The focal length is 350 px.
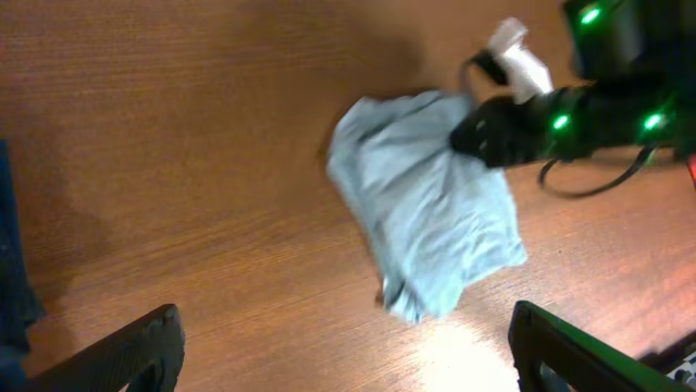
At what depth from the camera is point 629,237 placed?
51.5 cm

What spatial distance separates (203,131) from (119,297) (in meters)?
0.164

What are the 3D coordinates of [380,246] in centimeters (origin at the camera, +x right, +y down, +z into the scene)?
(3.3, 5.4, 38.0)

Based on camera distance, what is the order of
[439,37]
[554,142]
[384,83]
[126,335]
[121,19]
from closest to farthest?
[126,335] → [554,142] → [121,19] → [384,83] → [439,37]

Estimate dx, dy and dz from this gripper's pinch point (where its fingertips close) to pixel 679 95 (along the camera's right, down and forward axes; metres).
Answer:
(0.202, -0.095, 0.118)

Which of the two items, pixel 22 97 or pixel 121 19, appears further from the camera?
pixel 121 19

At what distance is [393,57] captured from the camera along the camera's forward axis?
414 mm

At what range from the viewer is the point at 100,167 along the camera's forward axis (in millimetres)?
306

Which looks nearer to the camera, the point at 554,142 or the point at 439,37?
the point at 554,142

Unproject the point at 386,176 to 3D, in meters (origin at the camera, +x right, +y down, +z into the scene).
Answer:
(0.040, -0.021, 0.380)

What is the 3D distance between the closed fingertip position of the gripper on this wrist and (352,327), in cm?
28.8

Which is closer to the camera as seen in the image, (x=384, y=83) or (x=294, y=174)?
(x=294, y=174)

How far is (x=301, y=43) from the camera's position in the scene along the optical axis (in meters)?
0.379

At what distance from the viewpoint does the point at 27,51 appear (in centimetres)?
29.7

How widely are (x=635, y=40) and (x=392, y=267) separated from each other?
0.890 ft

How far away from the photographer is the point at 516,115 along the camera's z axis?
1.060 ft

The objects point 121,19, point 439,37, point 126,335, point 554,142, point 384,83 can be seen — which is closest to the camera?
point 126,335

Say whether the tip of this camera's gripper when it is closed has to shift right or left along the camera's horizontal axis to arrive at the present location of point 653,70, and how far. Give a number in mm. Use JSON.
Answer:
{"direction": "right", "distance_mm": 191}

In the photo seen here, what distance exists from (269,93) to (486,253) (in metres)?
0.299

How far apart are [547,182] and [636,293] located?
225mm

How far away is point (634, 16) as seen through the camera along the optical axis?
0.214 metres

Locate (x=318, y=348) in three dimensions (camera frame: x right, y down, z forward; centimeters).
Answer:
(-3.1, 15.2, 35.1)

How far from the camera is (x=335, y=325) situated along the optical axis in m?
0.359

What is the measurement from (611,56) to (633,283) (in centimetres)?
43.1

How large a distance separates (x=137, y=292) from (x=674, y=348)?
720 mm

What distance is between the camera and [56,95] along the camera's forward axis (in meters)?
0.301

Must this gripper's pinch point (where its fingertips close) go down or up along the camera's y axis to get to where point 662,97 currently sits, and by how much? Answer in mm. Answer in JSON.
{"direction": "up", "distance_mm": 96}
